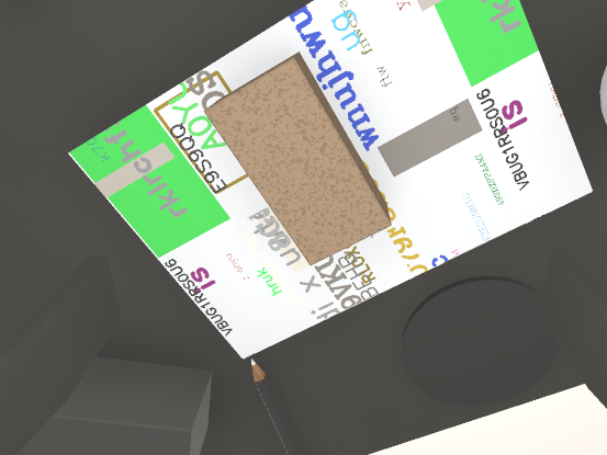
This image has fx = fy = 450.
Query: Is the closest approach of the TCP's axis to the book located at <408, 112> within 5 centimetres?
Result: yes
Query: Is the closest approach of the TCP's axis to pixel <404, 294> within 4.5 centimetres?
Result: no
Query: What is the forward (approach-axis) distance from the jaw tips to the box located at <301, 159>?
Result: roughly 7.6 centimetres
Query: Relative move from jaws to pixel <85, 114>?
Result: left 11.9 centimetres, up 1.1 centimetres, forward 12.3 centimetres
Query: Before grasping the box located at <301, 159>, should you move the gripper right?
Result: no
Query: Robot: what's my move to pixel <231, 422> in my own frame, on all axes?
Result: left 7.0 centimetres, down 19.3 centimetres, forward 11.3 centimetres
Query: If we only count the gripper's forward direction, how far is the book located at <408, 112> from the fingertips?
Result: roughly 10.1 centimetres
